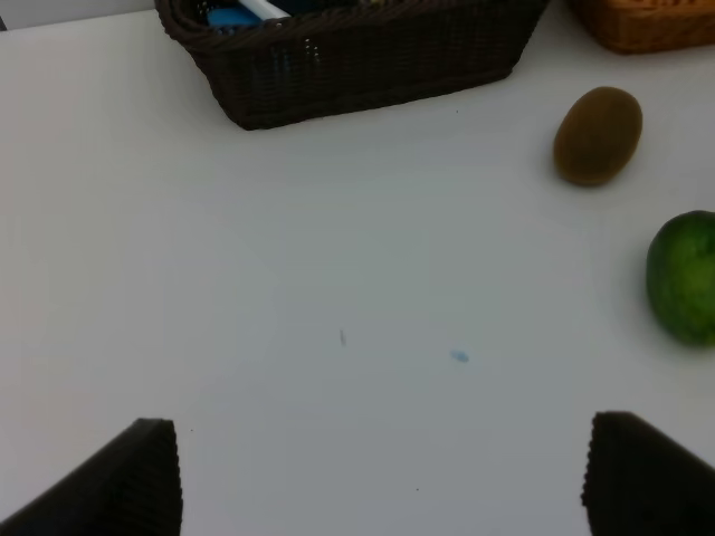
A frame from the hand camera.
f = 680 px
the spot at pixel (x=339, y=56) depth from viewpoint (mm) = 475
depth order the spot at pixel (x=559, y=25) vs the spot at pixel (x=565, y=169) - farther = spot at pixel (x=559, y=25)
the dark brown basket @ (x=358, y=67) camera distance (mm) = 491
the spot at pixel (x=444, y=410) distance to camera (mm) = 386
which nearer the spot at pixel (x=613, y=516) vs the spot at pixel (x=182, y=179) = spot at pixel (x=613, y=516)
the spot at pixel (x=350, y=405) depth value (mm) = 386
